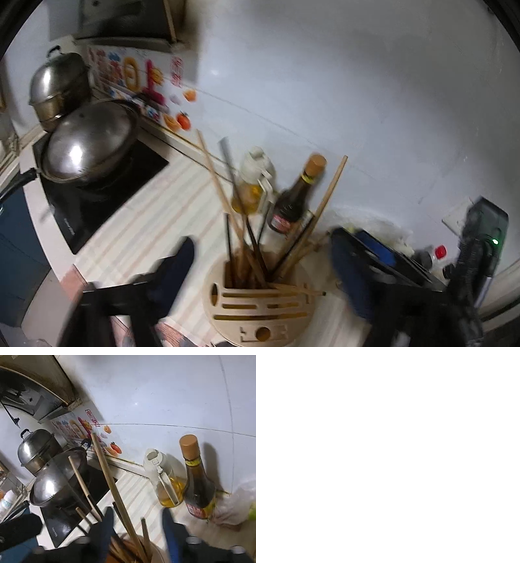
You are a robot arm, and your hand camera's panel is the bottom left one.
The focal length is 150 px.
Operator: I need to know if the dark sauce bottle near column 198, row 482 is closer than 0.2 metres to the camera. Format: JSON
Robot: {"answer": false}
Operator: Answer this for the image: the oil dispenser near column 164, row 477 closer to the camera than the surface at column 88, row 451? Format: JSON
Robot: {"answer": true}
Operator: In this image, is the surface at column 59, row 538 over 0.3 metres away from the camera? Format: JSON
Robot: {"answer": true}
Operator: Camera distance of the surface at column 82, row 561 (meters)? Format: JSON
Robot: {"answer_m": 0.062}
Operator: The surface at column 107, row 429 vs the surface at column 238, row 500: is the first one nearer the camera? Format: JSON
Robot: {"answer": false}
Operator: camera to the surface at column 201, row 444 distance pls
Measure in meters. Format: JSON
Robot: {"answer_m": 0.289}
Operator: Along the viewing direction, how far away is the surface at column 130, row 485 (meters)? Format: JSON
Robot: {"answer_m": 0.579}
